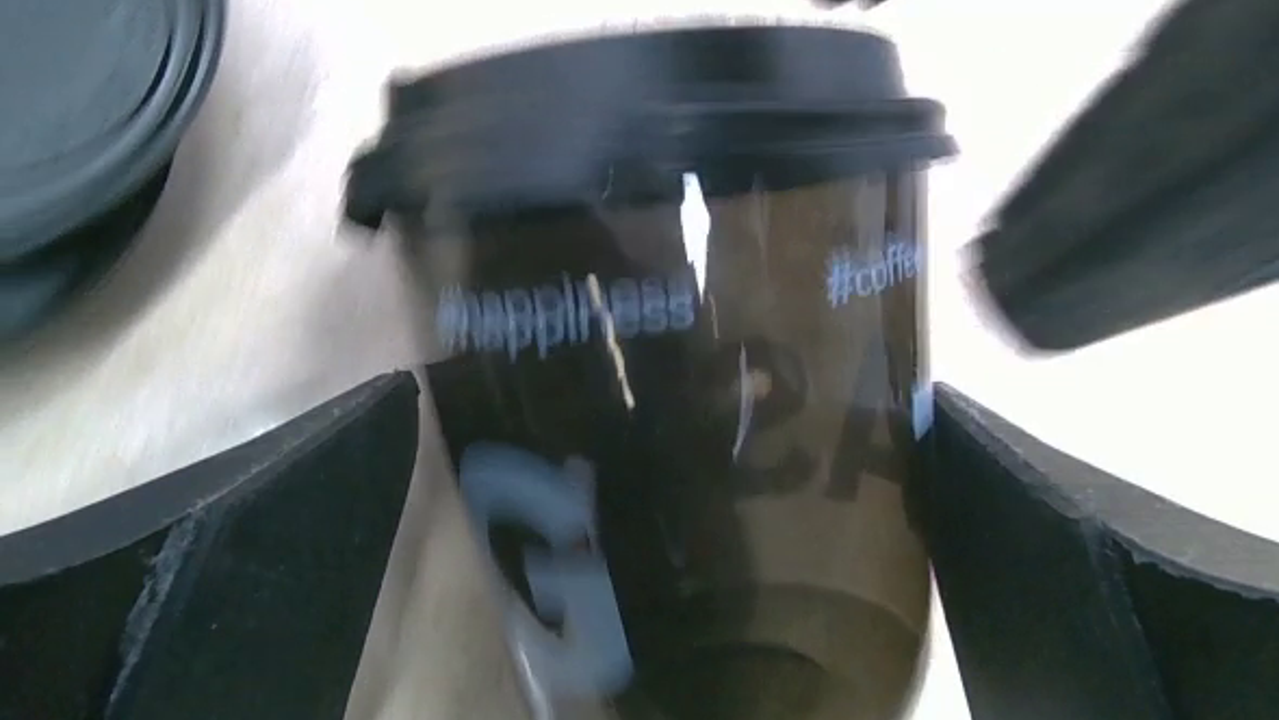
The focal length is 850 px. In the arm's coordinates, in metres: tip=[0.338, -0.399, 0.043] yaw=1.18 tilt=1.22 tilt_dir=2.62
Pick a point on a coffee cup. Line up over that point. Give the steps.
Coffee cup: pixel (673, 456)
Where the gripper would land: (660, 406)
Gap right in the image ≈ -0.012 m
Gap up in the image ≈ -0.015 m
Image right, in the arm's axes = (cos(yaw), sin(yaw)) = (cos(1.18), sin(1.18)) = (0.381, 0.925)
Image up, in the arm's axes = (-sin(yaw), cos(yaw)) = (-0.925, 0.381)
Move = gap right * image right + gap up * image up = -0.012 * (0.381, 0.925) + (-0.015) * (-0.925, 0.381) = (0.009, -0.017) m
Goal = tip + move = (0.338, -0.399) + (0.009, -0.017) = (0.347, -0.416) m
Distance to move = sqrt(0.009^2 + (-0.017)^2) = 0.019 m
Lined up before moving (within 0.02 m)? 0.019 < 0.02, so yes
